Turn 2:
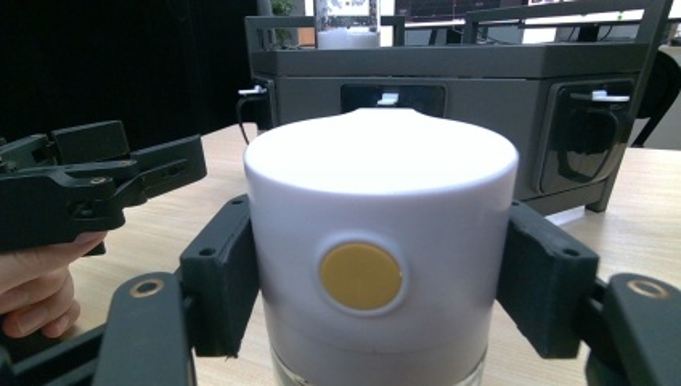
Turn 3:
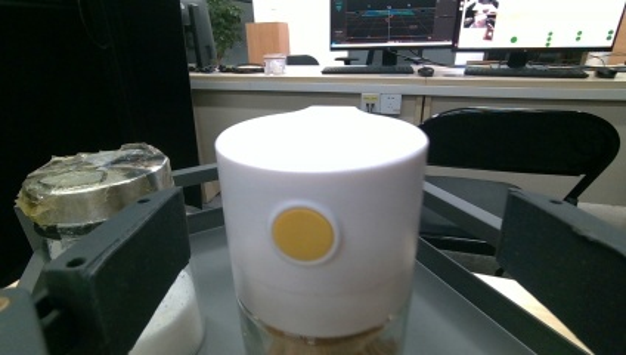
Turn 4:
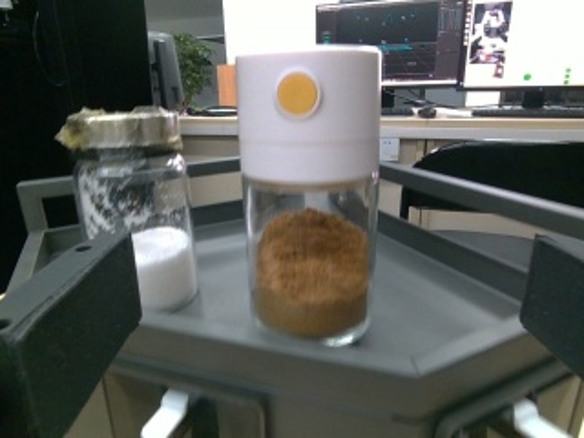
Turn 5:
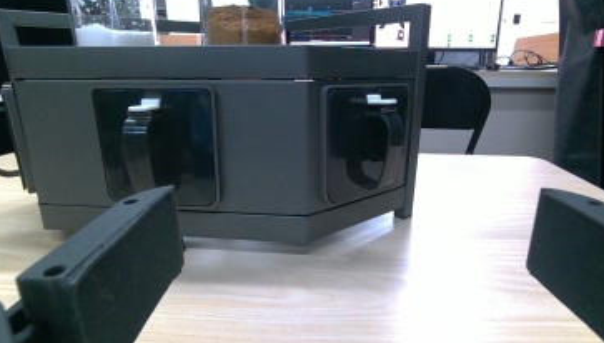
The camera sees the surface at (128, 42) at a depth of 250 millimetres.
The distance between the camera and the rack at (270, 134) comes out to 209 millimetres.
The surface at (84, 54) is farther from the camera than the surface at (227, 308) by 37 millimetres.
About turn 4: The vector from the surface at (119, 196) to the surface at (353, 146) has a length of 125 millimetres.
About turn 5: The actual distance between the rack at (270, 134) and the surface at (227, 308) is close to 96 millimetres.
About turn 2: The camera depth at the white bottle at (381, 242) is 59 millimetres.
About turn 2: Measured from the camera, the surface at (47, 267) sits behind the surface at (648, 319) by 113 millimetres.
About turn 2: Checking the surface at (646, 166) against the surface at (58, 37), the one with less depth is the surface at (646, 166).
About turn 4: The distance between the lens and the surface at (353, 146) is 163 millimetres.
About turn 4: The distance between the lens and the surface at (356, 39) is 1765 millimetres.
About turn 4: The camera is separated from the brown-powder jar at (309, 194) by 166 millimetres.
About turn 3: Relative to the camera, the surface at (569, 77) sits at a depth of 1293 millimetres.
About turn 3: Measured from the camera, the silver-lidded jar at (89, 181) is 143 millimetres away.
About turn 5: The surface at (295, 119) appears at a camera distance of 204 millimetres.
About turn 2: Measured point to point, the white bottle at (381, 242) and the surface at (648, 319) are 43 millimetres apart.
